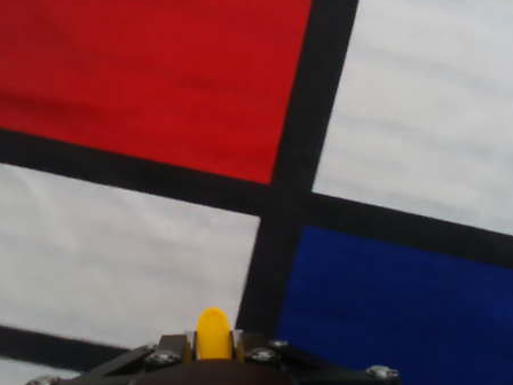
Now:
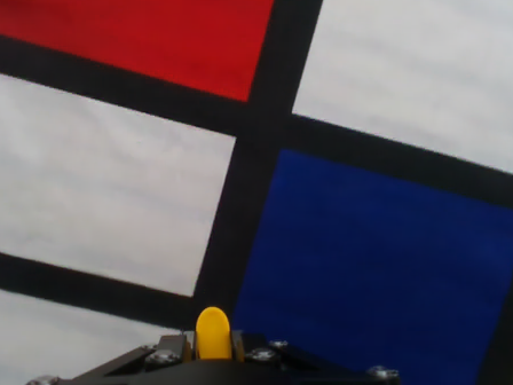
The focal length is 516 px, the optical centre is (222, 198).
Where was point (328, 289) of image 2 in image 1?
[353, 355]
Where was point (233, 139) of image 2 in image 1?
[257, 219]
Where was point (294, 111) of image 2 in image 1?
[314, 190]
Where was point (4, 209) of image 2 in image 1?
[47, 294]
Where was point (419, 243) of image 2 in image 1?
[439, 309]
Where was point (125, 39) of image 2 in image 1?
[153, 133]
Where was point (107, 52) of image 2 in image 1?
[137, 145]
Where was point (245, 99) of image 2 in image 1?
[268, 182]
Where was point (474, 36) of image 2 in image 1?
[485, 111]
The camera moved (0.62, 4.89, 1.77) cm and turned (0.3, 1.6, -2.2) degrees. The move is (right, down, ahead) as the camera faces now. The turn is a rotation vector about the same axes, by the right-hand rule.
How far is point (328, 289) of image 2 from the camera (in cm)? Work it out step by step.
In image 1: (353, 355)
Lens distortion: small
With the camera's turn undone = (353, 355) rotated by (-0.3, -1.6, 2.2) degrees = (332, 362)
Shift in y = 362 − 289 = 73 px
Pixels from centre = 362 − 198 = 164 px
Depth = (focal length × move down − pixels from centre × move ahead) / shift = (516 × 4.89 − 164 × 1.77) / 73 = (2523.24 − 290.28) / 73 = 2232.96 / 73 = 30.6 cm
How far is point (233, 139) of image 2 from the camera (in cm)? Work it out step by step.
In image 1: (257, 219)
Lens distortion: small
With the camera's turn undone = (257, 219) rotated by (-0.3, -1.6, 2.2) degrees = (242, 223)
Shift in y = 223 − 139 = 84 px
Pixels from centre = 223 − 198 = 25 px
Depth = (focal length × move down − pixels from centre × move ahead) / shift = (516 × 4.89 − 25 × 1.77) / 84 = (2523.24 − 44.25) / 84 = 2478.99 / 84 = 29.5 cm
